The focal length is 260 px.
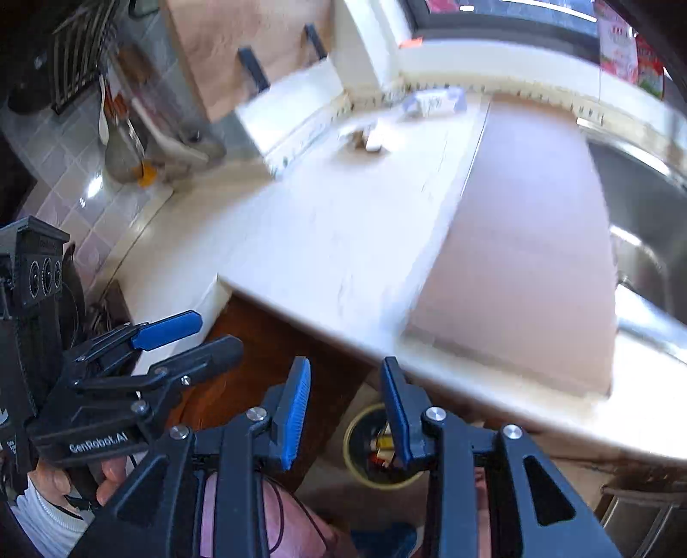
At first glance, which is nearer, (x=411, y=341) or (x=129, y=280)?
(x=411, y=341)

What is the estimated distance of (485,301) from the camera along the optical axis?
0.552 ft

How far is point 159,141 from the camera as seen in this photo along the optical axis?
330 mm

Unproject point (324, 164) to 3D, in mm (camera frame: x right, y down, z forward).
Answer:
(-30, -197, 358)

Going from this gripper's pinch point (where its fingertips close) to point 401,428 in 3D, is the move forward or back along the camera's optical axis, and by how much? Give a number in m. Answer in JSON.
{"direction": "back", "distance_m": 0.052}

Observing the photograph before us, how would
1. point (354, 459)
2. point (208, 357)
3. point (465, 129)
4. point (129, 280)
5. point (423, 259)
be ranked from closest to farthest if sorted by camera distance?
point (208, 357) < point (423, 259) < point (465, 129) < point (129, 280) < point (354, 459)

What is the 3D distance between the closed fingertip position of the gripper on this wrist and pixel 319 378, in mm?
540

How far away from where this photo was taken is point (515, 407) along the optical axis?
13.3 cm

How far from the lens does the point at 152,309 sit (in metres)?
0.346

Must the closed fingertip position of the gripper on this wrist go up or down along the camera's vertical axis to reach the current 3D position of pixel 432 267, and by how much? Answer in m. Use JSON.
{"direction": "up", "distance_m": 0.060}

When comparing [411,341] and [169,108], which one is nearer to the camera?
[411,341]

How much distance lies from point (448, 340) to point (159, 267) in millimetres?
490

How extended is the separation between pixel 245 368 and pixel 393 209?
34.5cm

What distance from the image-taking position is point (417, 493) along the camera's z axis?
26.21 inches

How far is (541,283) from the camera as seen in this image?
15.6cm

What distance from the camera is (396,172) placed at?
0.288 metres

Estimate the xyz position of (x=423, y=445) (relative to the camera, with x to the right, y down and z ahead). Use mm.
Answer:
(24, 46, 68)

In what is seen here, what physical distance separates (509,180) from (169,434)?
32.1 centimetres

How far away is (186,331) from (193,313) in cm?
1.5

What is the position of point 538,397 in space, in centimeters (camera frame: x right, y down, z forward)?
(12.9, 6.7, 12.9)

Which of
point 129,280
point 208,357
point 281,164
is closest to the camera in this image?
point 208,357

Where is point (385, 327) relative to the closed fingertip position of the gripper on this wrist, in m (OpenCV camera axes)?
(0.030, -0.012, 0.067)

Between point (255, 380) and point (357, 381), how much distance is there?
0.488 metres

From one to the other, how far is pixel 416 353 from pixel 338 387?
2.032ft

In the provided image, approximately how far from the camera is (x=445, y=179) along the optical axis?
0.835ft

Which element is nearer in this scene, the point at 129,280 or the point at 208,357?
the point at 208,357

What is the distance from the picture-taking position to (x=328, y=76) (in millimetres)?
388
